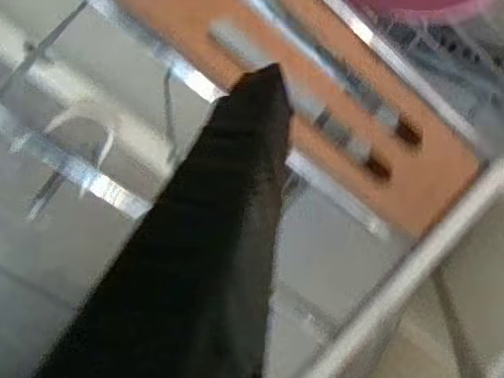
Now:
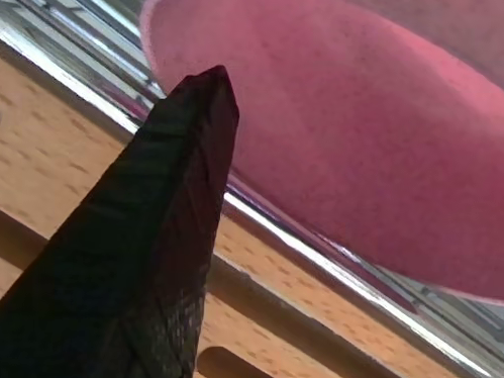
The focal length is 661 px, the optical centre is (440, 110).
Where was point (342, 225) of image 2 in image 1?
out of view
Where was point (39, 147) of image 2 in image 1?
out of view
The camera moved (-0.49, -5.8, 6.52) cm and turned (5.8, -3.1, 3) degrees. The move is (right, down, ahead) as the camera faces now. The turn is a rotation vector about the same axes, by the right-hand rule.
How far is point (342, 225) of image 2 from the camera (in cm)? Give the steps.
Match in image 1: out of view, so can't triangulate
Estimated depth ≈ 17.9 cm
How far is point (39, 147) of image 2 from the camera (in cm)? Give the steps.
Match in image 1: out of view, so can't triangulate
Estimated depth ≈ 14.3 cm
